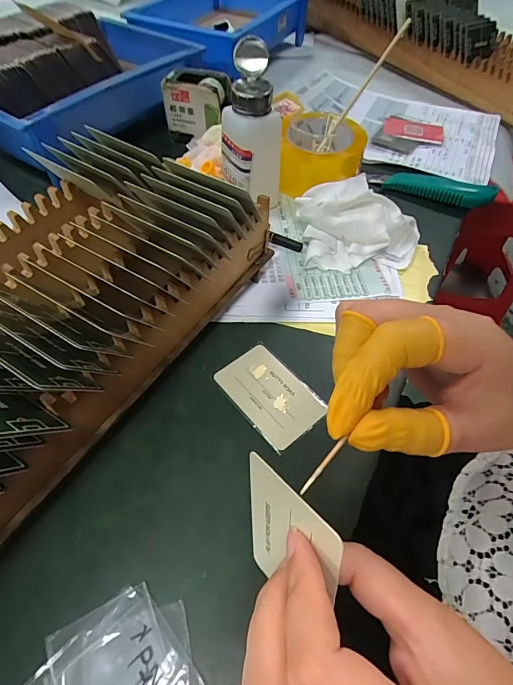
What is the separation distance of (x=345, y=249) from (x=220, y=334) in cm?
16.6

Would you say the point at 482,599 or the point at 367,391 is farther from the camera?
the point at 482,599

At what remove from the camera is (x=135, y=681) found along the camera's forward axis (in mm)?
205

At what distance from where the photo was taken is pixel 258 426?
0.297m

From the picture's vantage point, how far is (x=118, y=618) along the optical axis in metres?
0.221

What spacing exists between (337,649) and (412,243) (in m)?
0.389

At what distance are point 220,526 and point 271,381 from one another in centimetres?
11.7

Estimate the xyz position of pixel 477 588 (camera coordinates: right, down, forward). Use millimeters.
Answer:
(176, 195, 303)

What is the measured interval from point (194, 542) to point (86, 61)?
540mm

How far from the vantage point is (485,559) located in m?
0.309

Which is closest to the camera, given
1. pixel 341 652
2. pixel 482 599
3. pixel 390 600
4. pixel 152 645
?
pixel 341 652

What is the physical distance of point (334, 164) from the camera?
438mm

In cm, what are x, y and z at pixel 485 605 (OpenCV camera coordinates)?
(17.6, 20.2, 29.4)

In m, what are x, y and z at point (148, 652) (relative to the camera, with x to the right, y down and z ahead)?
(-0.060, 0.173, 0.213)

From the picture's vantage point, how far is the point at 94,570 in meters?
0.236

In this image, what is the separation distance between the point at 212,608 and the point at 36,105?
52.6cm

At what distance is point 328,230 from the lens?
39.9cm

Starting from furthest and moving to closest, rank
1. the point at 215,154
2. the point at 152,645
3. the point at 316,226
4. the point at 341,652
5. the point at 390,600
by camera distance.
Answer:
1. the point at 215,154
2. the point at 316,226
3. the point at 152,645
4. the point at 390,600
5. the point at 341,652

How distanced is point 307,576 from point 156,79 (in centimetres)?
54.9

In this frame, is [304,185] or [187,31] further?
[187,31]

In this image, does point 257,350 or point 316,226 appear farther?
point 316,226

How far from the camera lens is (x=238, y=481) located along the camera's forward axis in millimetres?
269

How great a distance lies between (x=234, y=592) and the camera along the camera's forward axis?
229 millimetres
